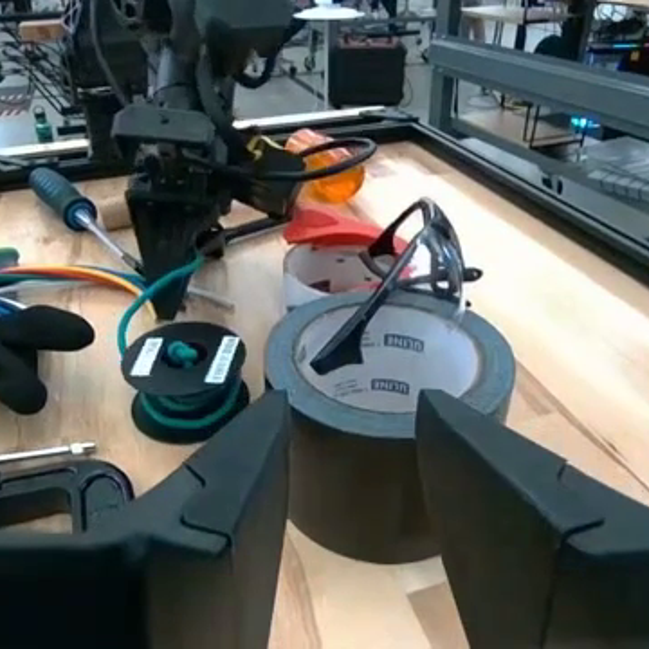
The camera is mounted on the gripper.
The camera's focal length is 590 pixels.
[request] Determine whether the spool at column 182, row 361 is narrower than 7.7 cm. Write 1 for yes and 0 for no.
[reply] 1
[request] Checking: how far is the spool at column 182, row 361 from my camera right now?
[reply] 32.5 cm
